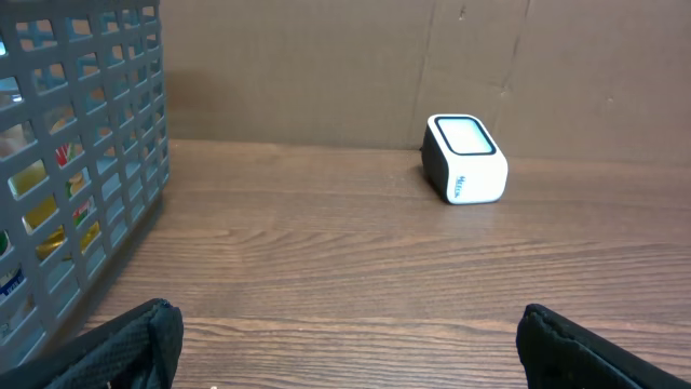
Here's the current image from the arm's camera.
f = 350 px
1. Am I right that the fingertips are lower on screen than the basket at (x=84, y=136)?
yes
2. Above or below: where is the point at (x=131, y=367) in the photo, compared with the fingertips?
below
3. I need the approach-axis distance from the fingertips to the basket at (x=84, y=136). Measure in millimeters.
149
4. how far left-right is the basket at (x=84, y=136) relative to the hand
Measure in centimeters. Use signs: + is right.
-17.0
